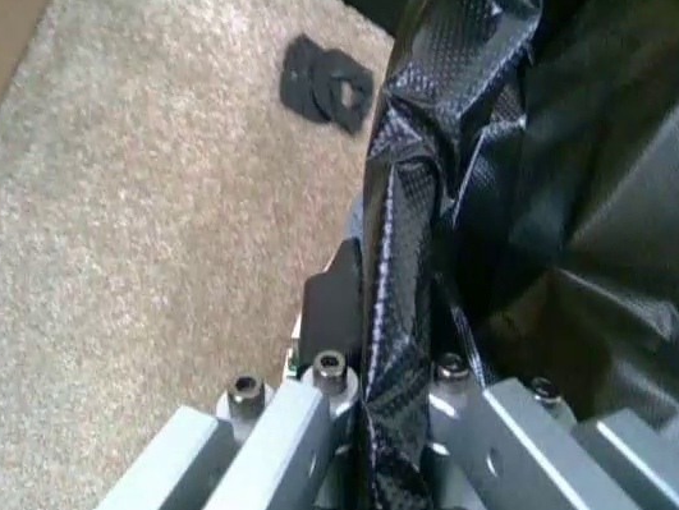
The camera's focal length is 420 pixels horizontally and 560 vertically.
**What distance is pixel [90, 272] from the camera at? Give it in cm. Answer in JSON.**
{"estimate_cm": 28.7}

**Is the distance from the camera to pixel [105, 154] greater than the distance to pixel [58, 418]? Answer in JSON.**
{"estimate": true}

**Between pixel [117, 298] and pixel [329, 81], how much farther out is the latter? Give it in cm. Answer in JSON.**
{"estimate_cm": 10.6}

**I'd like the distance from the camera to pixel [292, 298]. Give it in cm. Answer in JSON.**
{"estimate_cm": 34.8}

**If you stretched a string from pixel [58, 418] straight to pixel [90, 272], how long would it be? Give it in cm. Answer in JSON.**
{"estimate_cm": 7.5}

**Depth to pixel [13, 306], please. Give it in cm. Answer in JSON.**
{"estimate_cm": 26.5}

